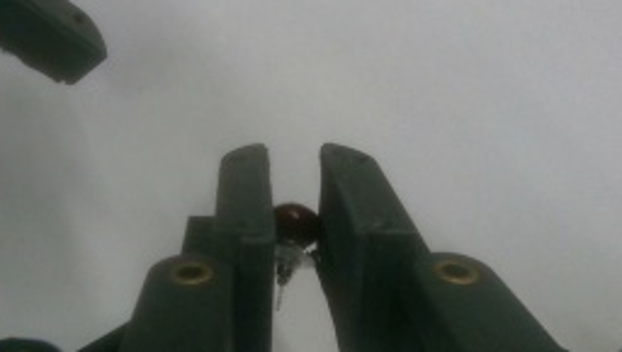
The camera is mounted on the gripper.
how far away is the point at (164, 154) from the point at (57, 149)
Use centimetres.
3.8 cm
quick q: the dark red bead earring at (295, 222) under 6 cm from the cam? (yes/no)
no
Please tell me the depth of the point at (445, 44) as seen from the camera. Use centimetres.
21.9 cm
